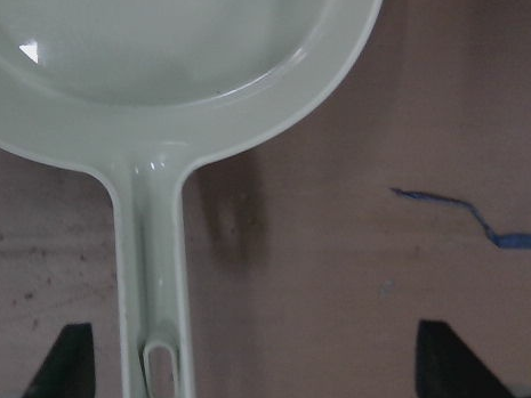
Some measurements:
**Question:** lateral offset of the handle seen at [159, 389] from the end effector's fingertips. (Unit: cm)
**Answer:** left by 3.6

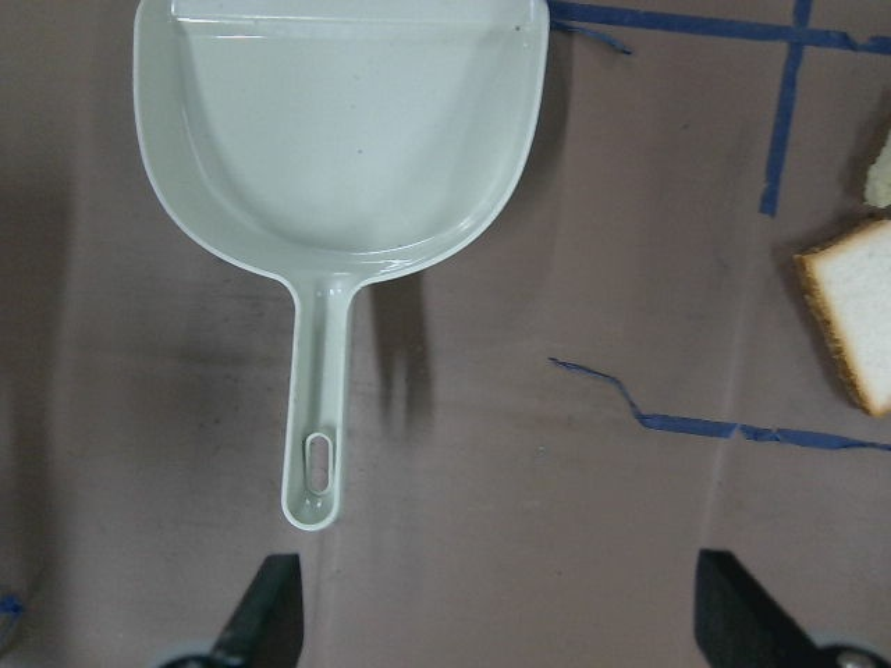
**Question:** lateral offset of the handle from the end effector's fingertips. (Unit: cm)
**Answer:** left by 8.2

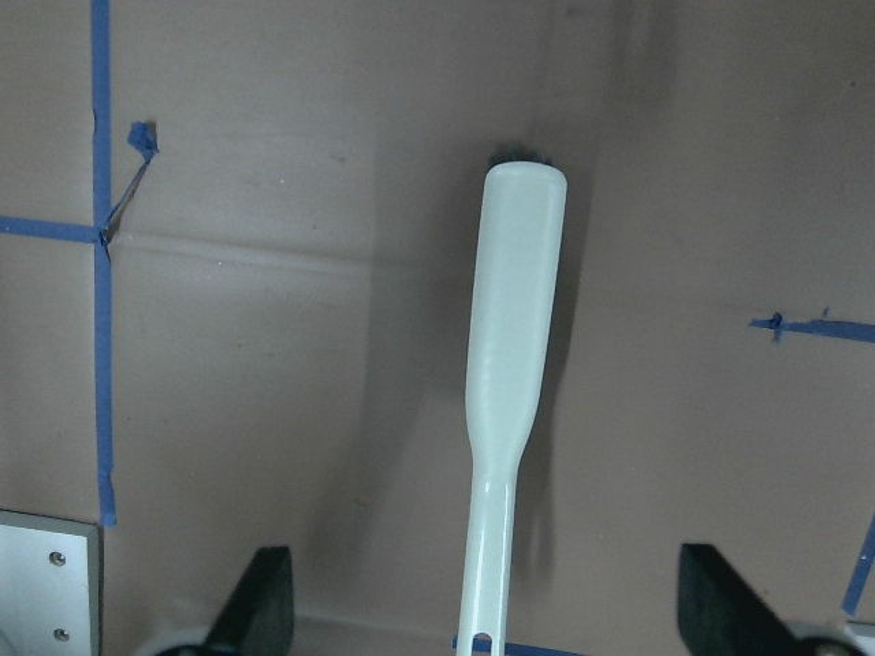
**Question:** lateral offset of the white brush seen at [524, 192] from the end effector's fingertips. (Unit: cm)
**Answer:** right by 2.4

